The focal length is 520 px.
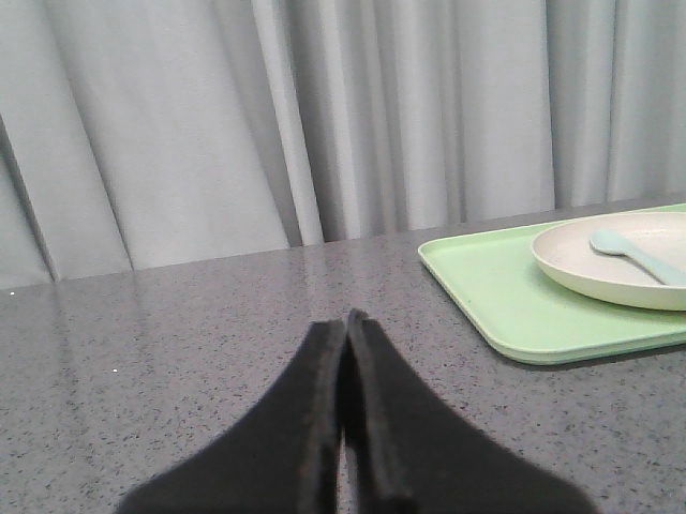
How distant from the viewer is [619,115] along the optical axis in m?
0.666

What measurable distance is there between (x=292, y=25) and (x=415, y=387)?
0.602 meters

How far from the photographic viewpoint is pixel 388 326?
1.339ft

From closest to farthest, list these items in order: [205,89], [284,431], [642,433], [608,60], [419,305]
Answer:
[284,431] → [642,433] → [419,305] → [205,89] → [608,60]

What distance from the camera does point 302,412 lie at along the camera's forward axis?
0.073 metres

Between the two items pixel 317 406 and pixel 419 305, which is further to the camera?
pixel 419 305

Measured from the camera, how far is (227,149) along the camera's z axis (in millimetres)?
626

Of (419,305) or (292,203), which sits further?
(292,203)

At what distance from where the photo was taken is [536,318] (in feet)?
1.268

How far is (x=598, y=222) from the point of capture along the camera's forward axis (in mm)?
520

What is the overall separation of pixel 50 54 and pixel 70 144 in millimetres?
97

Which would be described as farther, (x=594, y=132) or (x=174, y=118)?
(x=594, y=132)

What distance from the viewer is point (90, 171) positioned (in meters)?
0.618

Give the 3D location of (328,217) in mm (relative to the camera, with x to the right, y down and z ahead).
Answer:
(-20, -20, 682)

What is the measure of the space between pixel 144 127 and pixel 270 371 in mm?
379

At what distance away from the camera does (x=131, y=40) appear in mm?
587

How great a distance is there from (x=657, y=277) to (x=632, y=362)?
139 mm

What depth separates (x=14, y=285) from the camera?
646mm

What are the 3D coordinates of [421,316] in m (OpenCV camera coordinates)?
(0.062, 0.066, 0.417)

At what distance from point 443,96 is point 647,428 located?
1.561 feet

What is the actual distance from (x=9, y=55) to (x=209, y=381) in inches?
17.64

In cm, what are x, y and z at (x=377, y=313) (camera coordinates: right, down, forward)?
(2.8, 6.6, 43.6)

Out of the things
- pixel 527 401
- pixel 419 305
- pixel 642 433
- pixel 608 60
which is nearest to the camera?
pixel 642 433
